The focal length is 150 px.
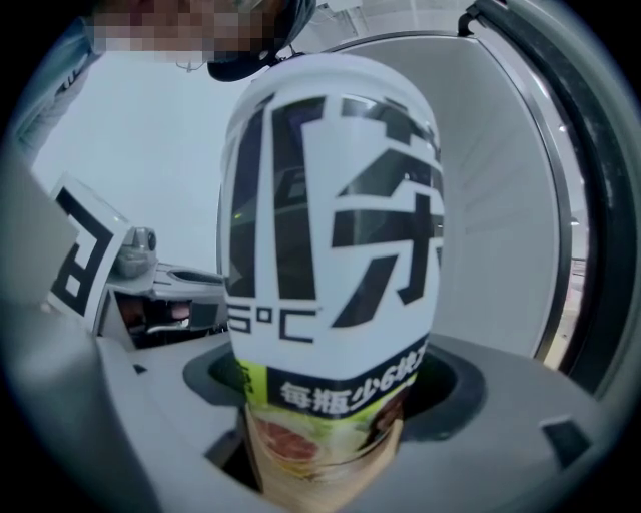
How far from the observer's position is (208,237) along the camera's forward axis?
0.551m

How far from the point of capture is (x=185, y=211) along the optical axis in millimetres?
454

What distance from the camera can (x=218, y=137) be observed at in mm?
511

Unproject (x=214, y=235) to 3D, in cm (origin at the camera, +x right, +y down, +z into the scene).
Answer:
(-47.1, -8.0, 57.5)

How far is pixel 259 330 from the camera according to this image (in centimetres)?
6.3

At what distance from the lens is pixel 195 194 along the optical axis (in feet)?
1.575

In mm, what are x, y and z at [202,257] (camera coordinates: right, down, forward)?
(-498, 11, 532)

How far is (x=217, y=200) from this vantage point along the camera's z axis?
571 mm

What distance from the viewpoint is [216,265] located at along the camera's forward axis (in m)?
0.590

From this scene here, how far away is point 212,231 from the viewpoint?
566 millimetres

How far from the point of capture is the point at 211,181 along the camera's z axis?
0.532 metres
